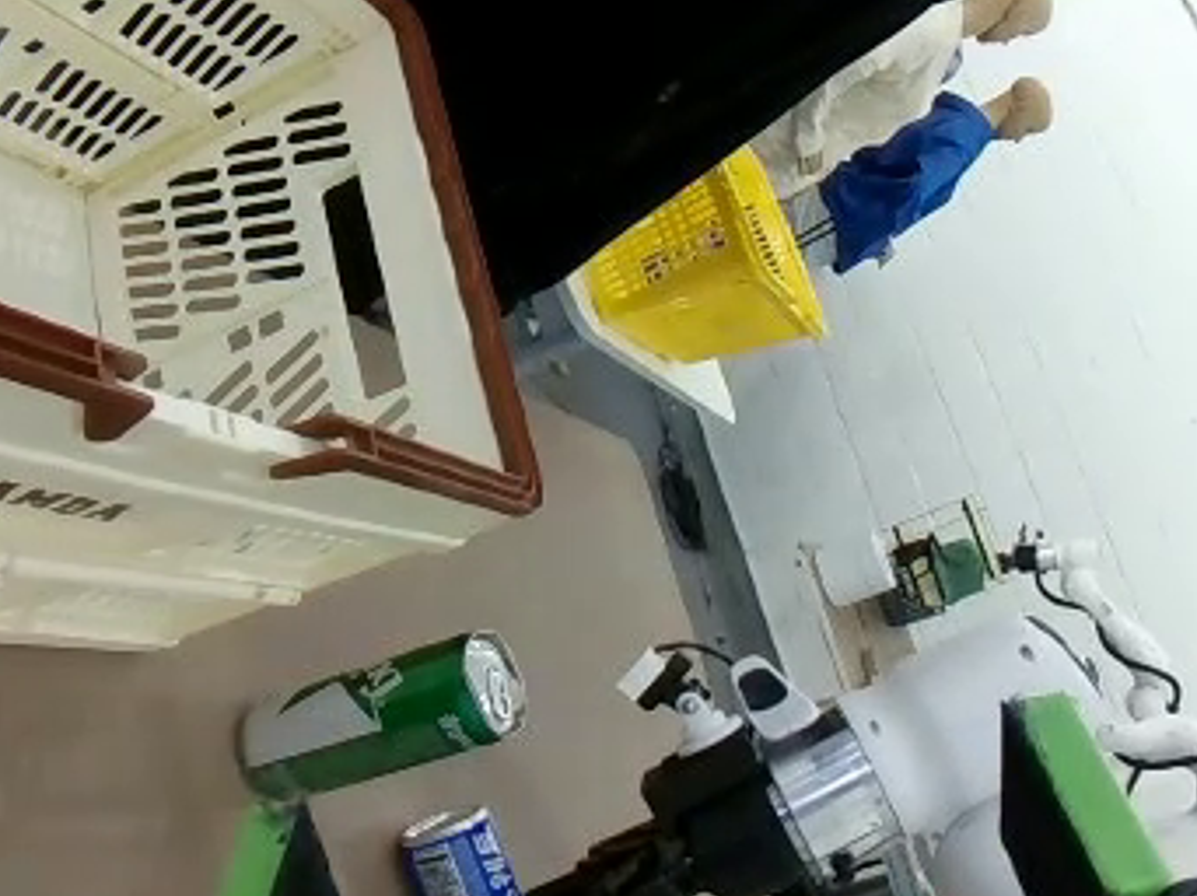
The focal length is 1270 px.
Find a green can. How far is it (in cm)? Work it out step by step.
Position in the image: (439, 701)
Opposite edges: (366, 670), (395, 767)
Size in the image = sqrt((395 - 366)^2 + (767 - 670)^2) = 101 px
Physical size: about 4.7 cm
Distance from the camera = focal length * physical size / size in the image = 1270 * 4.7 / 101 = 59.1 cm
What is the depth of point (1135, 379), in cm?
420.8
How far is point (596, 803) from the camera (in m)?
0.912
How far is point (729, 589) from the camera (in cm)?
468.1
